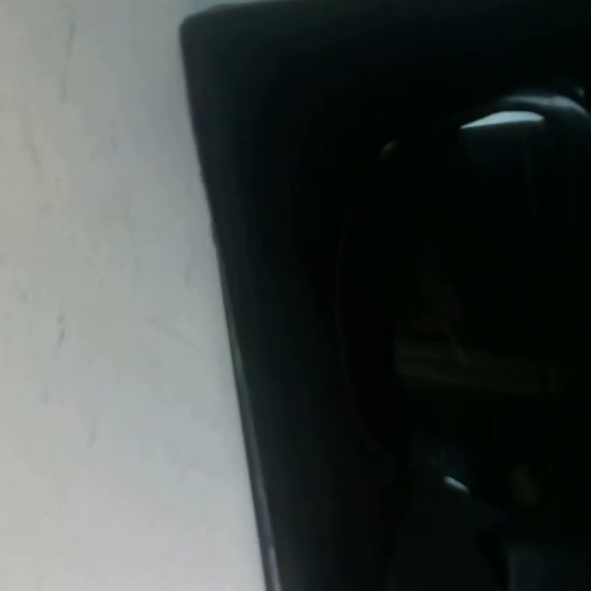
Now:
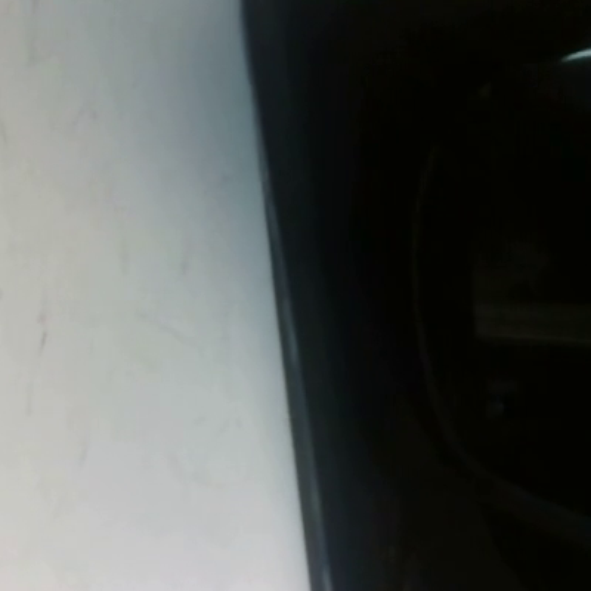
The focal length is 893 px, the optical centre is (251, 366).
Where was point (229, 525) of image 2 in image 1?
[218, 514]
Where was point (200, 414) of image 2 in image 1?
[196, 413]
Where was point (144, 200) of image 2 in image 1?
[156, 221]
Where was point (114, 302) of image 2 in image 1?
[125, 310]
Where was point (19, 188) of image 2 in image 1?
[46, 206]
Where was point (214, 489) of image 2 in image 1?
[206, 481]
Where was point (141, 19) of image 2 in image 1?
[161, 66]
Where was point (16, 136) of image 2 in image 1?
[47, 161]
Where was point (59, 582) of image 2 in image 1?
[61, 562]
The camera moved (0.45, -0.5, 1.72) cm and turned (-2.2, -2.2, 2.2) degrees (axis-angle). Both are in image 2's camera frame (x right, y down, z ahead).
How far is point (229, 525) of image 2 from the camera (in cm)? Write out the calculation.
Same point in image 1: (218, 514)
Lens distortion: small
Without the rotation = (218, 514) rotated by (2.2, 2.2, -2.2) degrees = (257, 479)
Shift in y = 479 - 525 = -46 px
Pixels from centre = 479 - 366 = 113 px
Depth = (focal length · move down - pixels from centre · move ahead) / shift = (893 · (-0.5) - 113 · 1.72) / (-46) = (-446.5 - 194.36) / (-46) = -640.86 / (-46) = 13.9 cm
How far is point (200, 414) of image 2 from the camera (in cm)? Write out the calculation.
Same point in image 1: (196, 413)
Lens distortion: small
Without the rotation = (196, 413) rotated by (2.2, 2.2, -2.2) degrees = (232, 380)
Shift in y = 380 - 414 = -34 px
Pixels from centre = 380 - 366 = 14 px
Depth = (focal length · move down - pixels from centre · move ahead) / shift = (893 · (-0.5) - 14 · 1.72) / (-34) = (-446.5 - 24.08) / (-34) = -470.58 / (-34) = 13.8 cm
